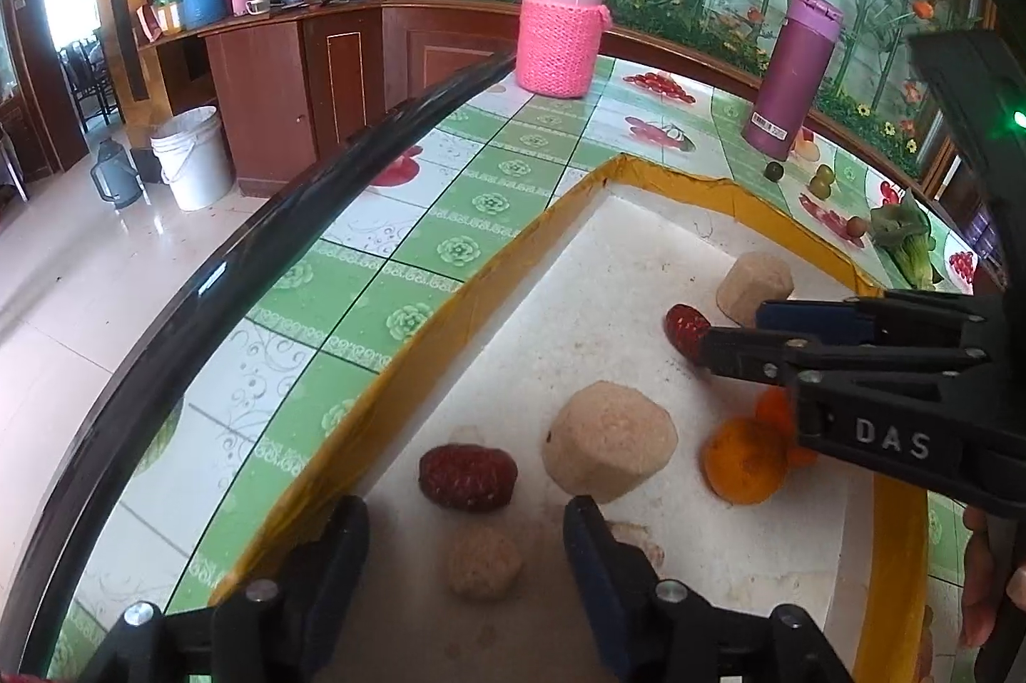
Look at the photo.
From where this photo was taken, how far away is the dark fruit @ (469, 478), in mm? The camera is 126 millimeters from the dark fruit @ (469, 478).
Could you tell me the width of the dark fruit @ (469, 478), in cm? roughly 2.0 centimeters
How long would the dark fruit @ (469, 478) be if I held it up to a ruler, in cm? Approximately 2.9 centimeters.
